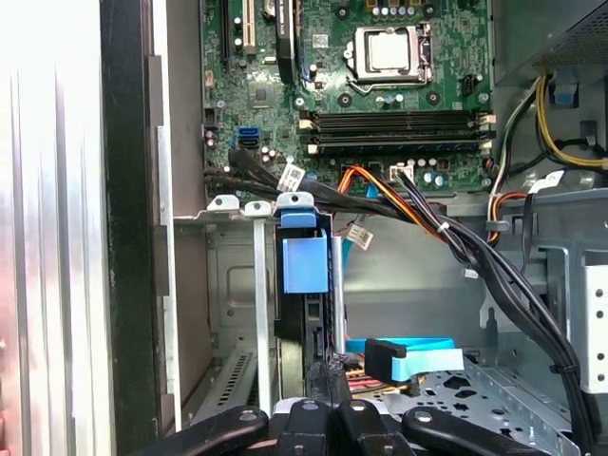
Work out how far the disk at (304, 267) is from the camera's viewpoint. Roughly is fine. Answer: 179 millimetres.
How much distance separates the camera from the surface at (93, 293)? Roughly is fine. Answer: 335 millimetres.
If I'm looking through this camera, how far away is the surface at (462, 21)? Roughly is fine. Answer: 319 millimetres.
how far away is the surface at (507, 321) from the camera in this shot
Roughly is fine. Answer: 277 millimetres.
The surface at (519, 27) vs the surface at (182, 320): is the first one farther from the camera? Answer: Yes.
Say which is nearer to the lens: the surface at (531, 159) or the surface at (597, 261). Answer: The surface at (597, 261).
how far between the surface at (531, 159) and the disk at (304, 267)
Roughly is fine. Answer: 262 millimetres.
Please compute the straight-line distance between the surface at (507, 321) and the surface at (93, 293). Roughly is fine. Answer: 345 millimetres.
